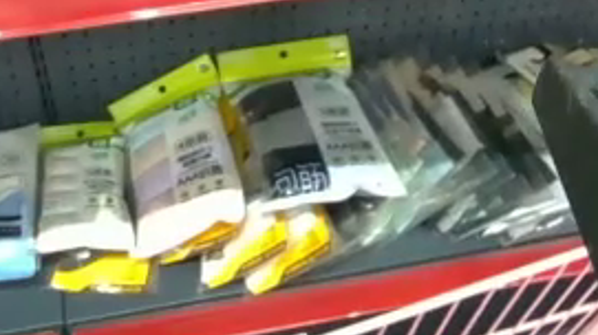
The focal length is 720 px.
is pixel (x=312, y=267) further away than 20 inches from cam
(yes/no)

Yes

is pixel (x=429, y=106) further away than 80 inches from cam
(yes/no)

No

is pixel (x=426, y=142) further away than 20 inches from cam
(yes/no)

Yes

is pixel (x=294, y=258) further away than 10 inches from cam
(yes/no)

Yes

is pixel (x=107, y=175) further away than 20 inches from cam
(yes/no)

Yes

